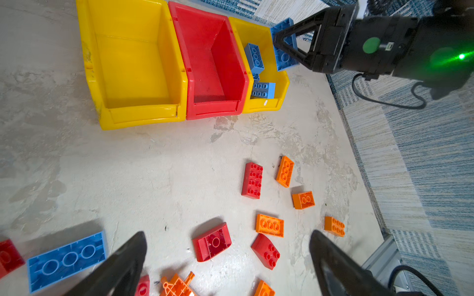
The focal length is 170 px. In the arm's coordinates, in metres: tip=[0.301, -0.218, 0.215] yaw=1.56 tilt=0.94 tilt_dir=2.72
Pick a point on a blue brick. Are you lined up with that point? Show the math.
Blue brick: pixel (51, 266)
Going straight down, the gripper lands at: (168, 220)
Offset right in the image ≈ -0.119 m
Offset up in the image ≈ -0.040 m
Image right, in the arm's axes = (cos(yaw), sin(yaw)) = (cos(1.56), sin(1.56)) = (0.011, 1.000)
Image up, in the arm's axes = (-sin(yaw), cos(yaw)) = (-1.000, 0.011)
Move = offset right × image right + offset up × image up = -0.119 × (0.011, 1.000) + (-0.040) × (-1.000, 0.011) = (0.039, -0.119) m
New position = tip + move = (0.301, -0.218) + (0.039, -0.119) = (0.340, -0.337) m
Distance to move = √(0.039² + (-0.119)²) = 0.125 m
Lined up (within 0.02 m)? 0.125 ≥ 0.02, so no
